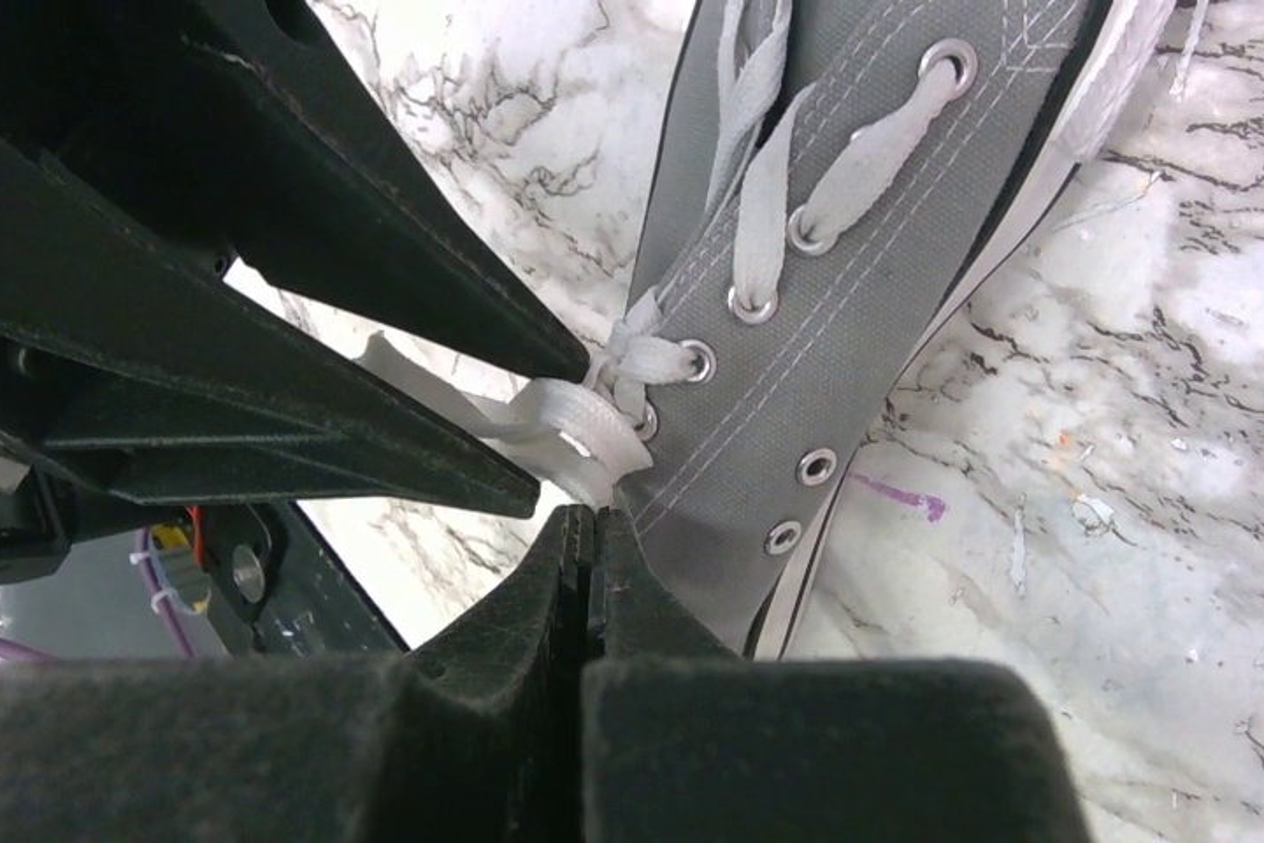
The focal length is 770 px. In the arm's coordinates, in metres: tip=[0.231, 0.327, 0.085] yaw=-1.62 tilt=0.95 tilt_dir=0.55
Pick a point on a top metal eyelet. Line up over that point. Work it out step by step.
Top metal eyelet: at (952, 48)
Going straight down, the gripper lands at: (770, 466)
Error right in the picture ≈ 0.056 m
Error up in the picture ≈ 0.083 m
Picture right, in the arm's axes = (cos(yaw), sin(yaw)) = (cos(-1.62), sin(-1.62)) = (-0.049, -0.999)
Picture up, in the arm's axes = (-sin(yaw), cos(yaw)) = (0.999, -0.049)
Move = error right · picture right + error up · picture up = 0.056 · (-0.049, -0.999) + 0.083 · (0.999, -0.049) = (0.080, -0.060) m
New position = tip + move = (0.231, 0.327) + (0.080, -0.060) = (0.311, 0.267) m
Length of the move = √(0.080² + (-0.060)²) = 0.100 m
Lined up before moving (within 0.02 m)? 0.100 ≥ 0.02, so no
